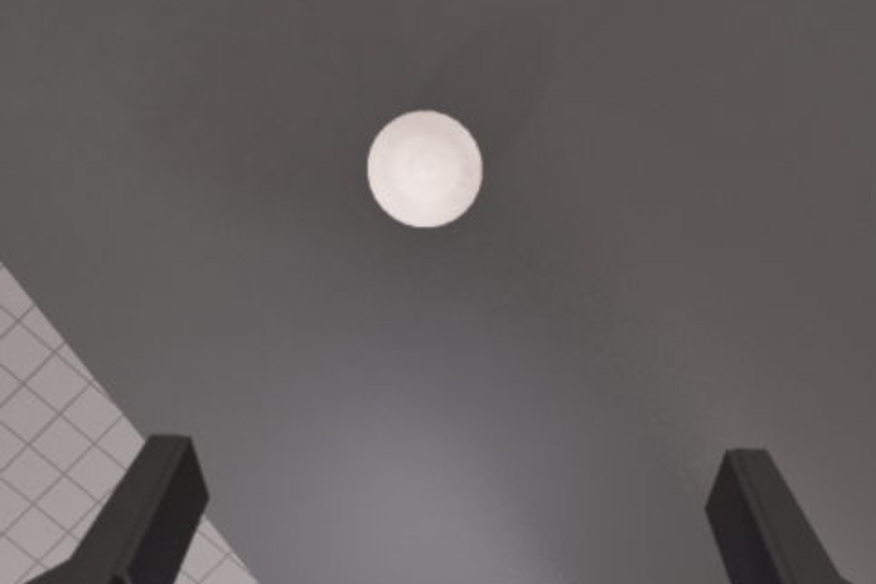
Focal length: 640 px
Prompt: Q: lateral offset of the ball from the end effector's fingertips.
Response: 0.012 metres to the left

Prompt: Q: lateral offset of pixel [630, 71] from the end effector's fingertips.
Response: 0.063 metres to the right

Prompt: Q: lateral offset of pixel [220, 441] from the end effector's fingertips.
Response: 0.096 metres to the left

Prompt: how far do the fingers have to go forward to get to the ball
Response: 0.106 metres

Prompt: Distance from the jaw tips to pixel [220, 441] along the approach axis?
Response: 0.088 metres

